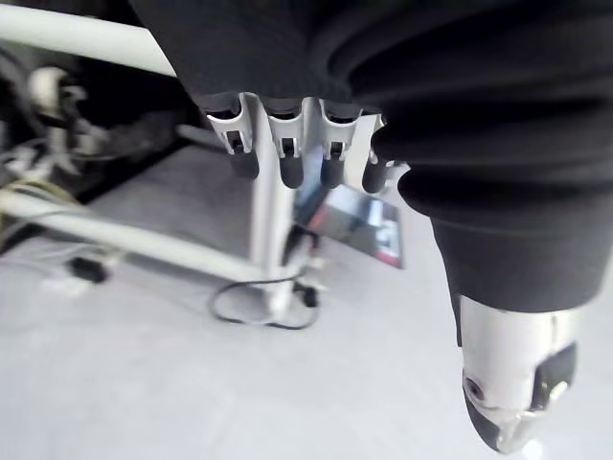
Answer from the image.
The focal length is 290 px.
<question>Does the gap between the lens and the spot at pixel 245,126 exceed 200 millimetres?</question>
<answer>no</answer>
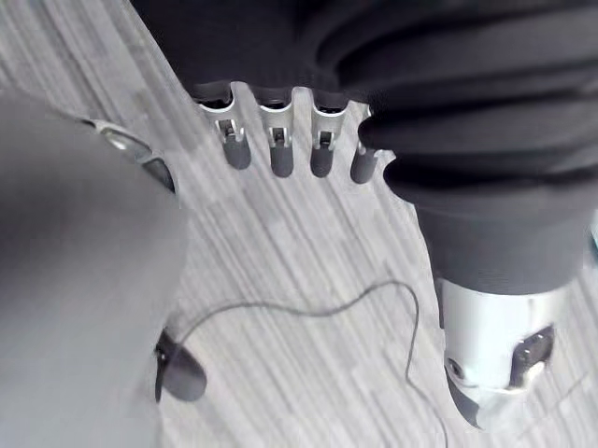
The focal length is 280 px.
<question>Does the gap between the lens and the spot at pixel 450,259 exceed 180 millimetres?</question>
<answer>no</answer>
